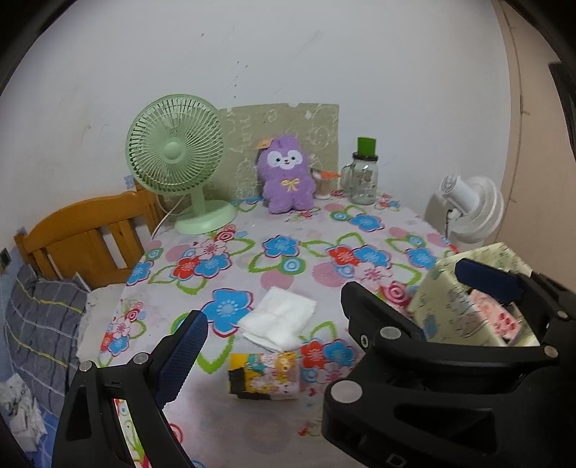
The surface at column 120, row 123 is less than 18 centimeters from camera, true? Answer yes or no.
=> no
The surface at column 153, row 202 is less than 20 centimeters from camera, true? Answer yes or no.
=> no
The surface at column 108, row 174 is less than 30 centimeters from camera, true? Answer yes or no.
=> no
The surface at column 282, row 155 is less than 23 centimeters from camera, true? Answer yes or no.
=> no
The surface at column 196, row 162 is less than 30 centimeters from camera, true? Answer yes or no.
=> no
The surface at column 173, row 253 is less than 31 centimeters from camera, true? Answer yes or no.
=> no
